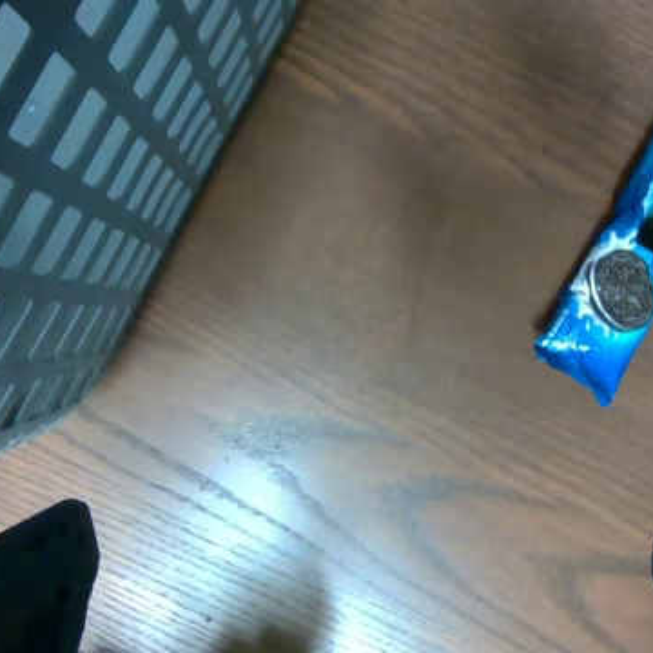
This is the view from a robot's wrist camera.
Give the horizontal offset in the image from the fingertips to the blue packet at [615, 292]. Answer in mm.

Right: 143 mm

Compute the depth of the blue packet in camera coordinates. Answer in mm.

344 mm

